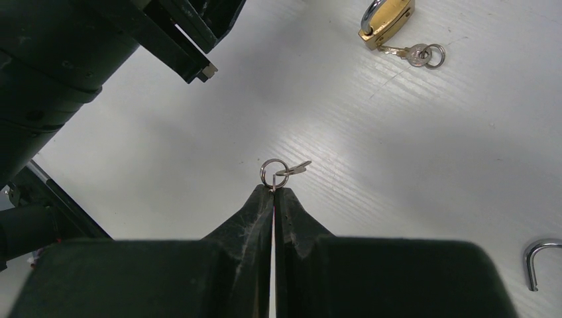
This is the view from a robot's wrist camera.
### Of the spot at 92,142 and the spot at 227,38, which sits deeper in the scene?
spot at 92,142

### Of the spot at 70,240 and the spot at 144,176, which sits deeper in the scene?
spot at 70,240

### Of the spot at 161,79 and the spot at 113,162, which sits deeper in the scene?
spot at 113,162

### How far would I have to move to get from the spot at 92,142 to the spot at 161,79 in a straight line (inches)?
5.5

